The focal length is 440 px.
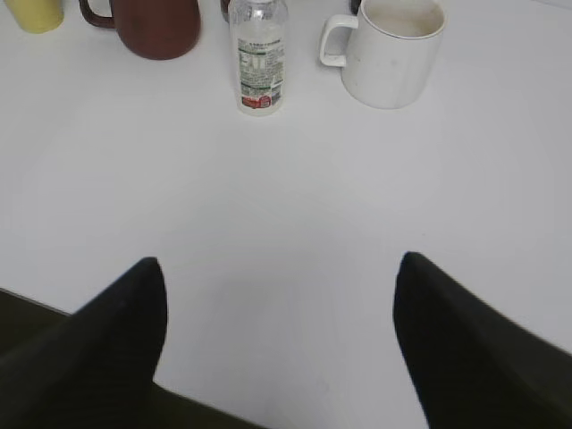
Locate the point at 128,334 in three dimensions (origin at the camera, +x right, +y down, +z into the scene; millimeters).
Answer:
(-33, 28, 91)

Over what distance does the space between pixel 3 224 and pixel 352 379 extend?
30.6 centimetres

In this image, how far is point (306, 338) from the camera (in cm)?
33.0

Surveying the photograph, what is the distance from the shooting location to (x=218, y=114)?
17.23 inches

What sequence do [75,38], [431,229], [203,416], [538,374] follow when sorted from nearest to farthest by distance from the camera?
[538,374] < [203,416] < [431,229] < [75,38]

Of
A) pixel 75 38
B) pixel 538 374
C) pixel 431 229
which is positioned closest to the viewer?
pixel 538 374

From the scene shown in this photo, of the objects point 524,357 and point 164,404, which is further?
point 164,404

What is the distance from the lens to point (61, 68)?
1.508ft

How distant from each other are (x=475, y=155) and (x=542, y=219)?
0.268ft

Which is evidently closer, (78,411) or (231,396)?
(78,411)

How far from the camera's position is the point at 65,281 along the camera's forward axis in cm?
34.3

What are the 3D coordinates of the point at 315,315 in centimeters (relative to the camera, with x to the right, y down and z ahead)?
(2.2, 9.0, 33.9)

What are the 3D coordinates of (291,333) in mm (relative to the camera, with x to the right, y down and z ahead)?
(3, 102, 331)

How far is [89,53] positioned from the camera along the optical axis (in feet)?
1.554

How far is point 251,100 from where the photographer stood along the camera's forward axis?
420mm

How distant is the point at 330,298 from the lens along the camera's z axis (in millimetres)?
347

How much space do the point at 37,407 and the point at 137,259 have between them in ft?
1.002

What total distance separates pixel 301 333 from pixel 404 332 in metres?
0.231

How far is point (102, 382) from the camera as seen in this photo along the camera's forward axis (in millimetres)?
80

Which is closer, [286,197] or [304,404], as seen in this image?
[304,404]

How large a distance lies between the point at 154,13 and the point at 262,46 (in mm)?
129

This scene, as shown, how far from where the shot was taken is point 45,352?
0.245 ft

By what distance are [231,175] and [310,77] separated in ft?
0.495
